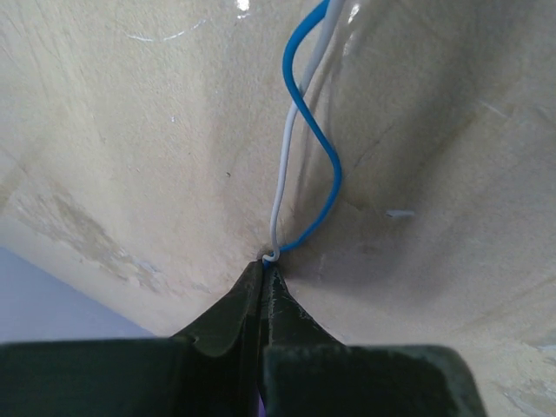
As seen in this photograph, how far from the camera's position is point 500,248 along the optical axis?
9.0 cm

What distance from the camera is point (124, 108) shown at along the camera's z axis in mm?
118

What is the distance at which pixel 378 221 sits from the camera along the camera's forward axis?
4.04 inches

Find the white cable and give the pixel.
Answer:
(280,182)

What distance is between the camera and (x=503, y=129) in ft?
0.229

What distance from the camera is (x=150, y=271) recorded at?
220 mm

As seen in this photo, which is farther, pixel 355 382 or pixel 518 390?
pixel 518 390

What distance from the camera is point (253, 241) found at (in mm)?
141

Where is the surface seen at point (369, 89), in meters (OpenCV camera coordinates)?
(0.019, -0.027, 0.076)

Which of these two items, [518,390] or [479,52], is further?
[518,390]

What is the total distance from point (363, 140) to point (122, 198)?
129 mm

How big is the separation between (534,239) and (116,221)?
0.188 m

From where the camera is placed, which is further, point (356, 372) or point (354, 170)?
point (354, 170)

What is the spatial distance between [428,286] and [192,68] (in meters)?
0.100

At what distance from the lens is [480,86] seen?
0.217 feet

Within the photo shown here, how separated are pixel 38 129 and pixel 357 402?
0.181 metres

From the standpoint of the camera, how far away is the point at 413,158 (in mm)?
83

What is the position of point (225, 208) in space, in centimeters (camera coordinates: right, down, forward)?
(-2.3, -0.1, 13.3)

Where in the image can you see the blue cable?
(336,174)
